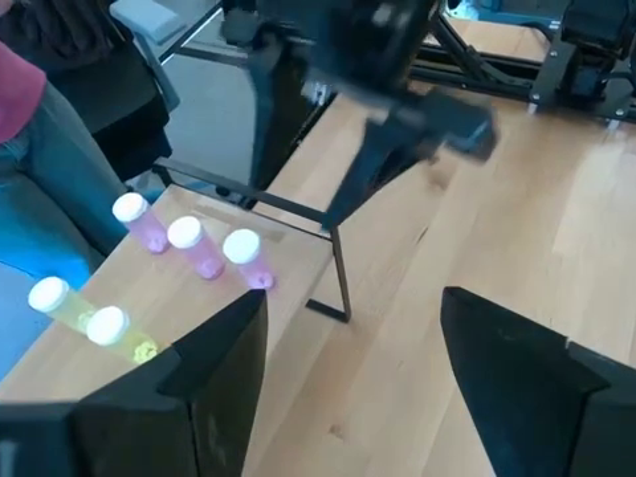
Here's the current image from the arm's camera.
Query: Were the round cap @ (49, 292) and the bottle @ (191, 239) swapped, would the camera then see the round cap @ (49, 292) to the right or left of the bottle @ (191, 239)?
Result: Right
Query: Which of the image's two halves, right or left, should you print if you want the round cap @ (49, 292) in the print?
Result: Left
